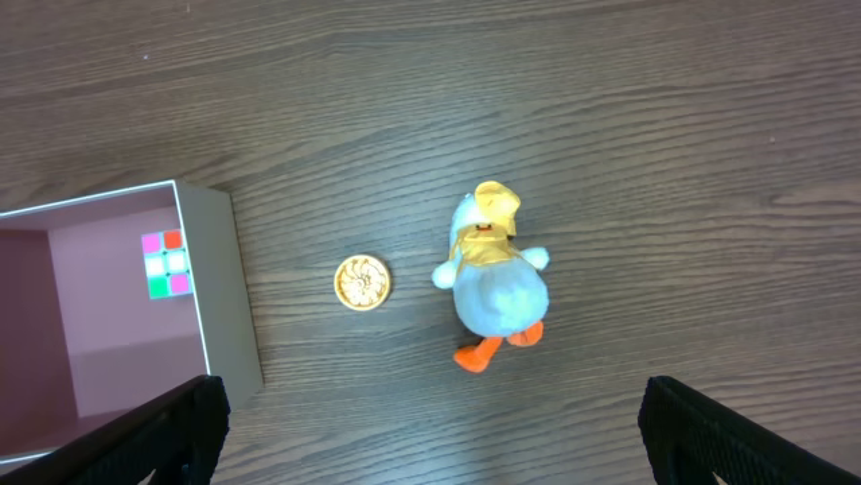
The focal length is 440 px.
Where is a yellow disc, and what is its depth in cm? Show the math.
Pixel: (363, 278)
Opposite edges: (350, 307), (374, 258)
Size in the image = √((374 − 350)² + (307 − 258)²) = 55 px
Actual size ≈ 5.0 cm
Depth = focal length × actual size ÷ size in the image = 440 × 5.0 ÷ 55 = 40.0 cm
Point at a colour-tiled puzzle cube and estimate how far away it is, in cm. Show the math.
Pixel: (166, 256)
Opposite edges: (161, 233), (171, 297)
Size in the image = √((171 − 161)² + (297 − 233)²) = 65 px
Actual size ≈ 5.5 cm
Depth = focal length × actual size ÷ size in the image = 440 × 5.5 ÷ 65 = 37.2 cm
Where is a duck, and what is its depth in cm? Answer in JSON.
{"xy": [489, 271], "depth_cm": 34.6}
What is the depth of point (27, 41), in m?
0.436
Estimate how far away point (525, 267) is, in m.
0.357
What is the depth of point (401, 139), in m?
0.420
